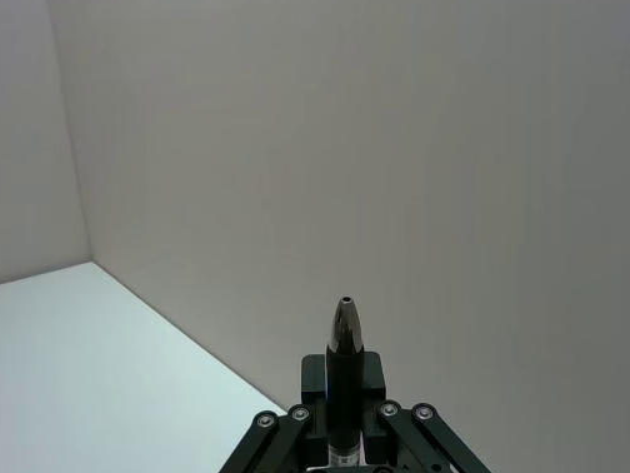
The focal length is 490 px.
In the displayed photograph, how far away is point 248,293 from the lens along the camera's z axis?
18.44 inches

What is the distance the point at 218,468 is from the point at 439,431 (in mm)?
310

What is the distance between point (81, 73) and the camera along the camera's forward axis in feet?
2.078

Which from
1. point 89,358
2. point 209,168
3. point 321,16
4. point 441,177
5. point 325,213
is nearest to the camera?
point 441,177

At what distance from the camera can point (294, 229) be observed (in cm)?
39.1

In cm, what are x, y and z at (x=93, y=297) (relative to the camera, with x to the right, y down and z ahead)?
(-30.0, 8.2, 67.4)

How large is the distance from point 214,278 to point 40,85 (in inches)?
15.89

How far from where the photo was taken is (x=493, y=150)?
0.248 m

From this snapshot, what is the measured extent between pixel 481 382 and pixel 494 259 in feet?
0.265

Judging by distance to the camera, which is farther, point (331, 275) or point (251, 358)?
point (251, 358)

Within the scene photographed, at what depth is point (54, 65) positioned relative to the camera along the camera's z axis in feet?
2.227

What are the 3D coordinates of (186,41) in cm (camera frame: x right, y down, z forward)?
(-11.2, -17.0, 42.8)

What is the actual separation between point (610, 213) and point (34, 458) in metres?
0.452

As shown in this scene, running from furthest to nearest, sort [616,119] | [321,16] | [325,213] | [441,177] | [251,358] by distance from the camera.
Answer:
[251,358]
[325,213]
[321,16]
[441,177]
[616,119]

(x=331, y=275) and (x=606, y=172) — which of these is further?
(x=331, y=275)

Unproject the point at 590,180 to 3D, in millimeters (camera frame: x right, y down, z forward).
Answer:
(124, -25, 217)

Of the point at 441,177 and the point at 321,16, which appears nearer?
the point at 441,177

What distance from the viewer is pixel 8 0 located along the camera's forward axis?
2.039ft

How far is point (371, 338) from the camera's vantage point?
35.7 cm

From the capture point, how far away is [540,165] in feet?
0.760

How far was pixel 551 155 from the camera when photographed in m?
0.227

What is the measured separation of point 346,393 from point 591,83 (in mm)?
168

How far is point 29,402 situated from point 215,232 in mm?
237
